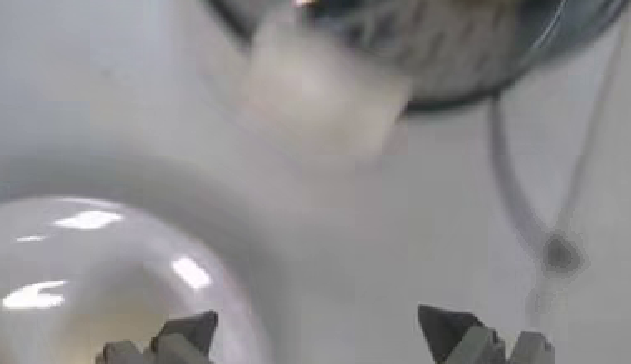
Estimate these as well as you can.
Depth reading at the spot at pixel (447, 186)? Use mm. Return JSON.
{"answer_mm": 514}
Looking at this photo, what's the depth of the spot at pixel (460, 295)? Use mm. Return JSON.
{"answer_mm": 504}
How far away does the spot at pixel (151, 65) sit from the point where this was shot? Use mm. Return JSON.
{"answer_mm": 459}
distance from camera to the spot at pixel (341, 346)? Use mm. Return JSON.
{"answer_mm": 470}
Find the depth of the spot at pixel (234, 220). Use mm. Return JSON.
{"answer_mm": 461}
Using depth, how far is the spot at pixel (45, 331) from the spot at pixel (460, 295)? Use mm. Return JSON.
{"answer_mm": 354}
